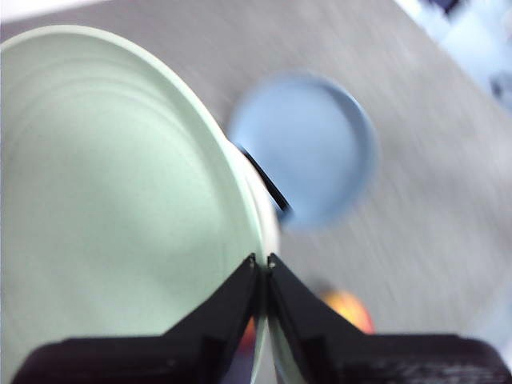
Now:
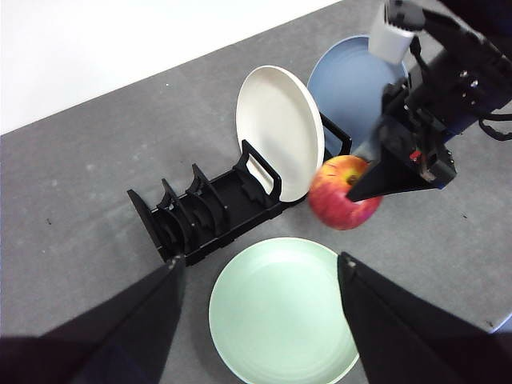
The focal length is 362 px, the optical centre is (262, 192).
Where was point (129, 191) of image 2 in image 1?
out of view
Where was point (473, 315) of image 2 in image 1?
out of view
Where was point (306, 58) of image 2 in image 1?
[225, 41]
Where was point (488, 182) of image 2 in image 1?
[410, 248]
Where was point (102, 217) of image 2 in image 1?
out of view
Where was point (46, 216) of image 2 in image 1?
out of view
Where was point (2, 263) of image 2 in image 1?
out of view
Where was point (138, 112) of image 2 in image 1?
out of view
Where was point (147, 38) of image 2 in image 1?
out of view
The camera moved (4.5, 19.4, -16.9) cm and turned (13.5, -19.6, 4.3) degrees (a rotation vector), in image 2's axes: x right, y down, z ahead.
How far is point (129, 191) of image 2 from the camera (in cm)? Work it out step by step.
Same point in image 1: out of view, so can't triangulate
Estimated depth ≈ 52.9 cm
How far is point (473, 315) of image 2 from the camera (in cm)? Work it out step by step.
Same point in image 1: out of view, so can't triangulate
Estimated depth ≈ 46.5 cm
